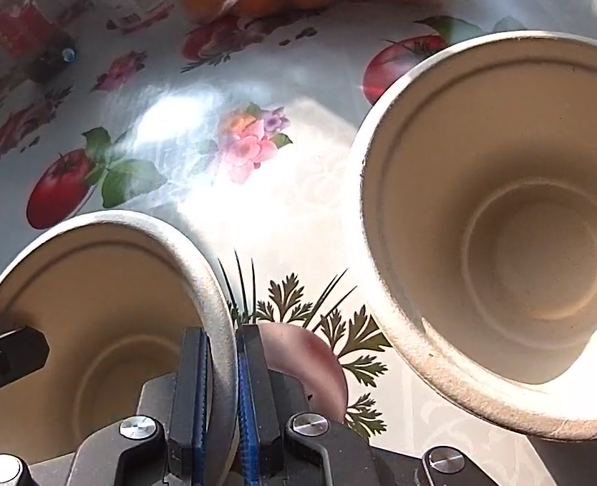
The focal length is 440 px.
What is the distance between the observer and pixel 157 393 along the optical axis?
9.0 cm

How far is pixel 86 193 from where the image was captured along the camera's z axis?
0.26 metres

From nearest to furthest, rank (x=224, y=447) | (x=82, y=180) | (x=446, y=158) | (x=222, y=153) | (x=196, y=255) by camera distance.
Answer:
(x=224, y=447), (x=196, y=255), (x=446, y=158), (x=222, y=153), (x=82, y=180)

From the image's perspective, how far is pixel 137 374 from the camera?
16.9 centimetres

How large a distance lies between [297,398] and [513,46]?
135 millimetres

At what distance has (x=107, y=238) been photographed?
0.15 meters

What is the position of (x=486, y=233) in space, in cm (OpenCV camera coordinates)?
(7.0, -0.3, 15.2)

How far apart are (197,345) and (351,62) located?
0.610 feet

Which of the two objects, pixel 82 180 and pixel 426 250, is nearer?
pixel 426 250

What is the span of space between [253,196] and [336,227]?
1.85 inches

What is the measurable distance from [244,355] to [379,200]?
5.8cm

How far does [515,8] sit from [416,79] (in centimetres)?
13.8

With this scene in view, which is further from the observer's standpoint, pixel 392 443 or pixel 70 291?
pixel 70 291

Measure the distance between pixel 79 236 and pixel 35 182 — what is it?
186 millimetres

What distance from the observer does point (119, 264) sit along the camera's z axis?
0.15 meters

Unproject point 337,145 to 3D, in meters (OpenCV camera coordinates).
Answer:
(0.019, -0.046, 0.205)

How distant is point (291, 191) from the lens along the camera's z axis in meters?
0.20

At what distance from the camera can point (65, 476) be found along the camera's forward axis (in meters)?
0.06

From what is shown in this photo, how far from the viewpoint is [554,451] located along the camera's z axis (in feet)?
0.37

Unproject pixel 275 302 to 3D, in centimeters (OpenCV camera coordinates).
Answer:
(-0.9, 2.4, 17.5)

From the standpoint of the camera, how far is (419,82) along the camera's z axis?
13.8 centimetres

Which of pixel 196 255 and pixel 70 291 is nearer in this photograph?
pixel 196 255

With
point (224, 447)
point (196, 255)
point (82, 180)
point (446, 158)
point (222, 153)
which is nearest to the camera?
point (224, 447)
